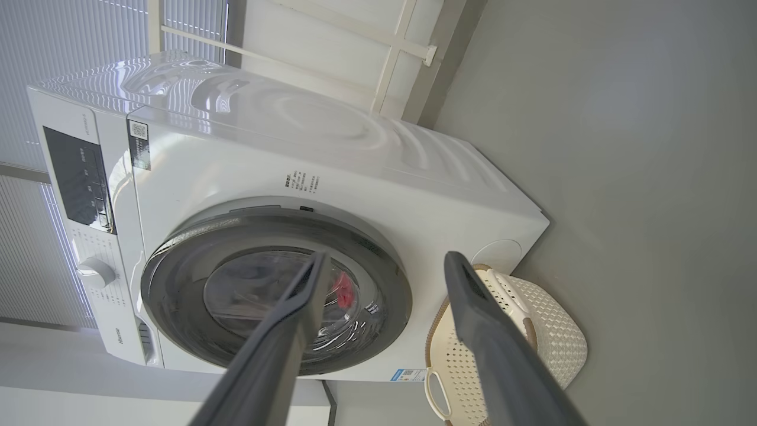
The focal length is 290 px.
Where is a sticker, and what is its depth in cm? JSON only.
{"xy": [303, 182], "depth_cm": 43.0}
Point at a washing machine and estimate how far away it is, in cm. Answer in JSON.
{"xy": [225, 173], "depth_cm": 40.9}
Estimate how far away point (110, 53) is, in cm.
99.3
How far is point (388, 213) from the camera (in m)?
0.47
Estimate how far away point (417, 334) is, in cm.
66.2
